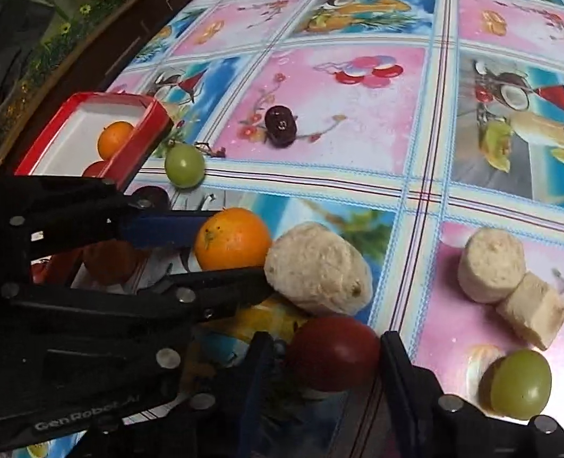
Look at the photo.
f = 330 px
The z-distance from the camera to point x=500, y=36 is 18.2 centimetres.
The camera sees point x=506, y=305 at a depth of 9.2 centimetres.
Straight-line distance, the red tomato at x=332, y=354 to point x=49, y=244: 12.2 centimetres.
